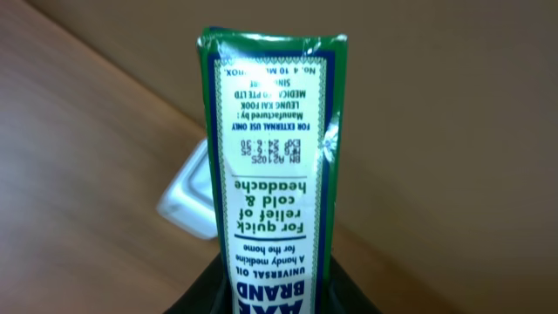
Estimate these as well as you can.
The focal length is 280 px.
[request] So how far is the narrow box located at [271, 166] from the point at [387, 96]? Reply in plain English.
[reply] It comes to 11.3 inches.
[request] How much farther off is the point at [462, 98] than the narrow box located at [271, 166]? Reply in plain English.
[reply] My estimate is 8.5 inches.
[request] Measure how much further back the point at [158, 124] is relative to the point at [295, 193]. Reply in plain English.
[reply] It's 15.9 inches deeper.
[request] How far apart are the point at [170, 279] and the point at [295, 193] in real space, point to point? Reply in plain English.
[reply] Roughly 15.0 inches.
